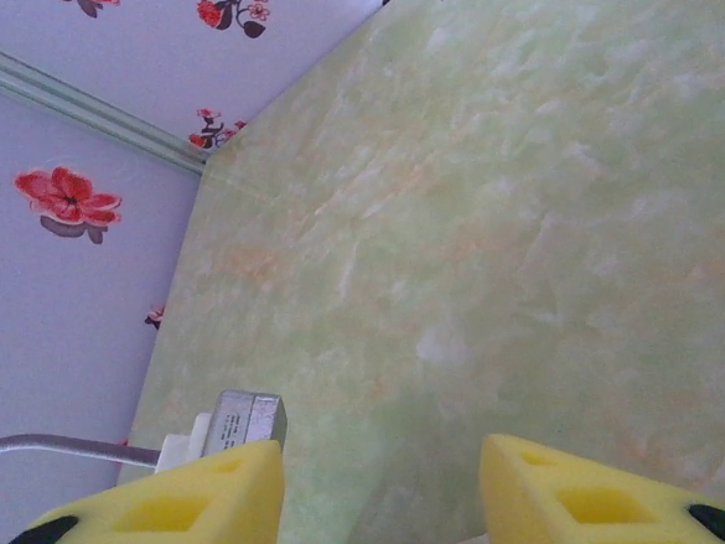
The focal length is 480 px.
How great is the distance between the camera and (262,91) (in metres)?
0.562

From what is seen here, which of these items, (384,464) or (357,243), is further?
(357,243)

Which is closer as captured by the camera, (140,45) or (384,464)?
(384,464)

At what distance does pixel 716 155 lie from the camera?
0.558ft

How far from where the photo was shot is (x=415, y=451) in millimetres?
235

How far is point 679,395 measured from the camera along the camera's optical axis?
0.156m

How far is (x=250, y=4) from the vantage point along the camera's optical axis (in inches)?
17.56

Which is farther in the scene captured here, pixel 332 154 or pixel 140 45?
pixel 140 45

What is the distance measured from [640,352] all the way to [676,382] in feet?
0.050

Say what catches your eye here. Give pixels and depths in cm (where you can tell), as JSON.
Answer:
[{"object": "small metal plug", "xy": [243, 420], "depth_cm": 17.8}, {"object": "grey cable", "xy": [47, 447]}]

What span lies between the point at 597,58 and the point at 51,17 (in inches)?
21.24

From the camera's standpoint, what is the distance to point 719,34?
183 millimetres

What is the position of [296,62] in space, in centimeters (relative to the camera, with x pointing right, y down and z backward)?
(-6.9, -22.1, -51.0)

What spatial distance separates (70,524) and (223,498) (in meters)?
0.019

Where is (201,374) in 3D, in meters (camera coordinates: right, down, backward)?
(-0.156, 0.100, -0.471)

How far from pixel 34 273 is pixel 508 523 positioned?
25.61 inches

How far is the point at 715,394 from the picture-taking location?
0.487 feet

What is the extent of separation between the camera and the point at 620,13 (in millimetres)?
223
